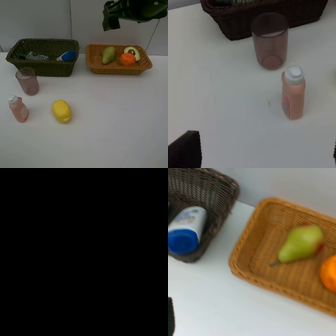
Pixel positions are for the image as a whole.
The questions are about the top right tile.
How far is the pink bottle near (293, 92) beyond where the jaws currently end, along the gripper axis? 0.137 metres
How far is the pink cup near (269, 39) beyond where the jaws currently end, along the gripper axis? 0.228 metres
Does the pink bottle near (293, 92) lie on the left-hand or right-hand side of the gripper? Right
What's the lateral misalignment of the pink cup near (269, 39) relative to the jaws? Right 0.015 metres
